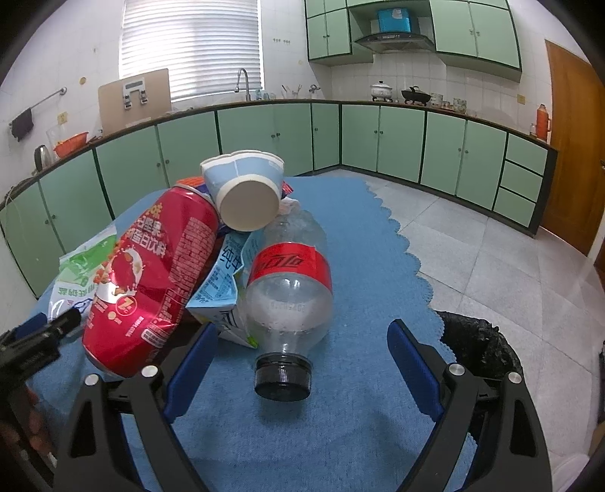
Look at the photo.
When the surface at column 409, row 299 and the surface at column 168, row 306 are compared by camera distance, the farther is the surface at column 409, row 299.
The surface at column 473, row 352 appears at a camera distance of 358 millimeters.
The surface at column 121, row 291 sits 132 millimeters from the camera.
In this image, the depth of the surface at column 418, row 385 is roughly 72 millimeters.
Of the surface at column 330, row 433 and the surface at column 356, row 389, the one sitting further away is the surface at column 356, row 389.
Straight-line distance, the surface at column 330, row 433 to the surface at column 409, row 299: 127 millimeters.
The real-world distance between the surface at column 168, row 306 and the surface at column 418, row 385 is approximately 157 millimeters.
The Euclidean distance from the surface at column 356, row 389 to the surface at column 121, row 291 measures 176 millimeters.
